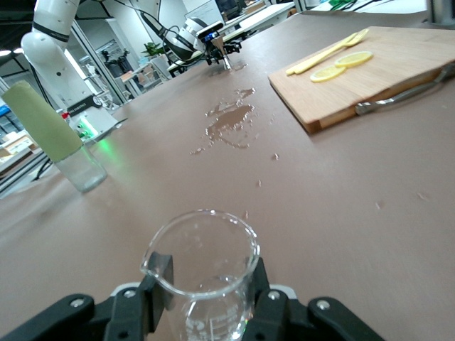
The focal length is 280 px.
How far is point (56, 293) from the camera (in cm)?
32.0
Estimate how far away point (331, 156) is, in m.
0.295
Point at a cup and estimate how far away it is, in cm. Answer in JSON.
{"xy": [212, 246], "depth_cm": 15.8}
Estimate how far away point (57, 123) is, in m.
0.543
